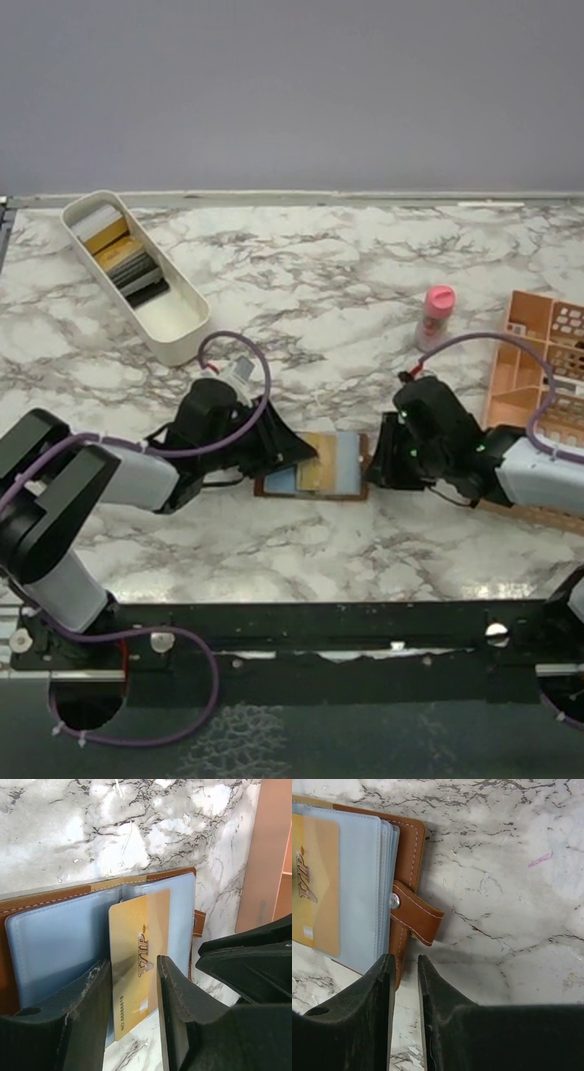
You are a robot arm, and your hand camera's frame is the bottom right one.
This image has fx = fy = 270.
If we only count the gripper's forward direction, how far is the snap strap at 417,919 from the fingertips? 0.4 inches
